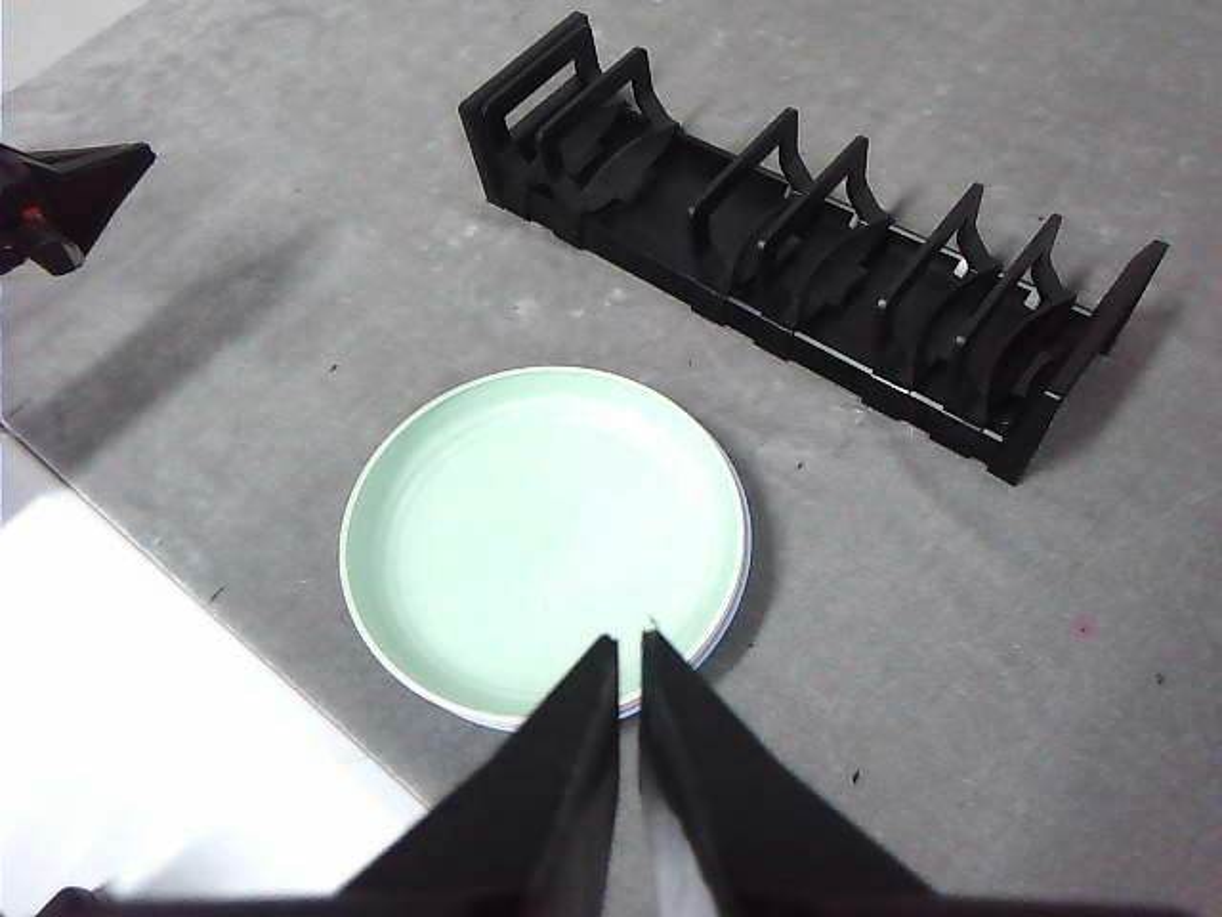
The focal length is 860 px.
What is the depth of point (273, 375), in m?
0.557
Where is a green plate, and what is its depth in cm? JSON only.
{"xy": [545, 537], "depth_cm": 46.3}
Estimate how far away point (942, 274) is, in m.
0.509
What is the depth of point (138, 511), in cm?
51.3
